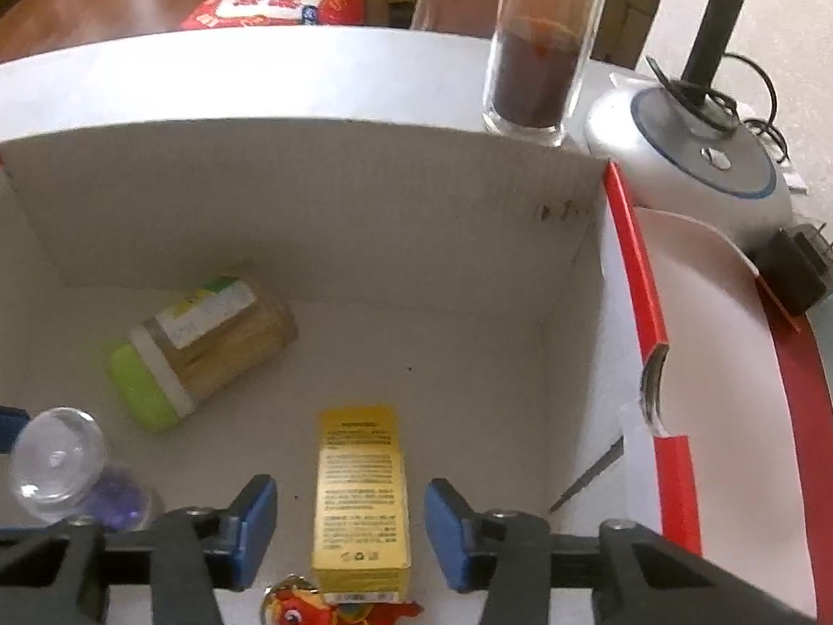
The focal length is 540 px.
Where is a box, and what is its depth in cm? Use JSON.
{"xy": [362, 560], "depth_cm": 16.3}
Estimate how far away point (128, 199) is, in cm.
22.3
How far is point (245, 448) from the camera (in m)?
0.232
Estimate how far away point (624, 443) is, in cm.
14.3
